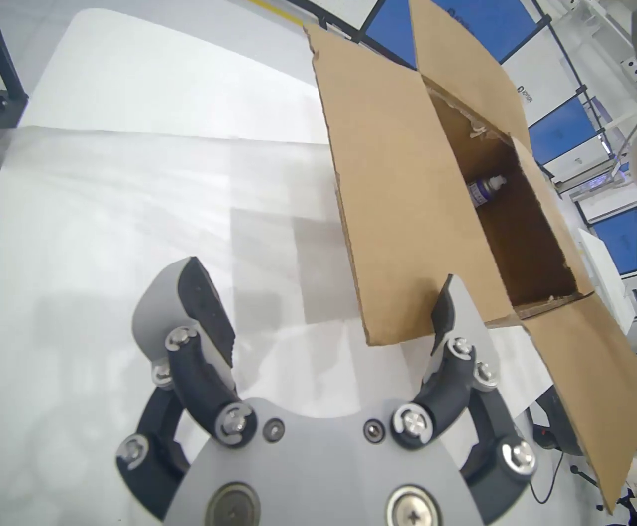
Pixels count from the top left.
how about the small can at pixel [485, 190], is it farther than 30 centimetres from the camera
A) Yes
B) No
A) Yes
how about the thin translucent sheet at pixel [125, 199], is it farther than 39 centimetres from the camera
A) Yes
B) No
B) No
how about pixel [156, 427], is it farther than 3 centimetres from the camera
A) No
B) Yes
B) Yes
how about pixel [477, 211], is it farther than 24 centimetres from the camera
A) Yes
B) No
A) Yes
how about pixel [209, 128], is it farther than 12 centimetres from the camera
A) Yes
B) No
A) Yes
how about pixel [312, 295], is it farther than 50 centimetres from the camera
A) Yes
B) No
B) No
